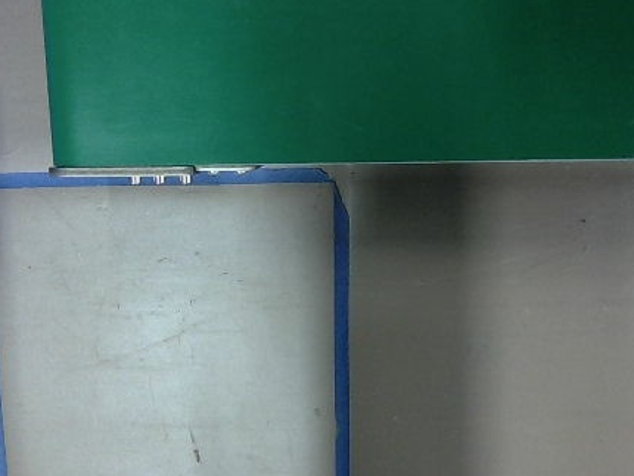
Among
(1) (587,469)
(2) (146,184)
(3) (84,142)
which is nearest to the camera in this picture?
(3) (84,142)

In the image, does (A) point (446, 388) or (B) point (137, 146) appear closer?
(B) point (137, 146)

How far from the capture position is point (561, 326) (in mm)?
469

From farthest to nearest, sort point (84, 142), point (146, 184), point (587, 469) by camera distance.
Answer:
point (587, 469), point (146, 184), point (84, 142)

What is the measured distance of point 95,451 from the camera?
18.68 inches

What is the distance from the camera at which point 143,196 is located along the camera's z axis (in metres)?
0.450

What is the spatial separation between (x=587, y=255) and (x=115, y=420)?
34.2 cm

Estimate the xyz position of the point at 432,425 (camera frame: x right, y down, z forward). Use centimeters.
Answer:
(8.1, 13.1, 47.7)

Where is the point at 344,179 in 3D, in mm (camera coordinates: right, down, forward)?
(18, -39, 451)

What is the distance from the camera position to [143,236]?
454 millimetres

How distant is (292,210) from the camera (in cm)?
45.4

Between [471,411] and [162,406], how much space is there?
215 mm

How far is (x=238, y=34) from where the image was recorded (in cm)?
36.9

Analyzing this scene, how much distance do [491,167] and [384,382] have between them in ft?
0.534

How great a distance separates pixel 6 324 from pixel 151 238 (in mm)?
117

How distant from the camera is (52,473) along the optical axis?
47.6 cm

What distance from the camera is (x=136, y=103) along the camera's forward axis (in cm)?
37.2

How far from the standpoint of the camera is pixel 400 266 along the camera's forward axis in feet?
1.511

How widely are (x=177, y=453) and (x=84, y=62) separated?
27.0 centimetres

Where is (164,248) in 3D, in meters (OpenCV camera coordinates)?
(-0.102, 0.007, 0.455)

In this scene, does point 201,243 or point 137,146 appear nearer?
point 137,146

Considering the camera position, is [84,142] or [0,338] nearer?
[84,142]

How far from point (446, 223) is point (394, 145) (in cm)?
10.0
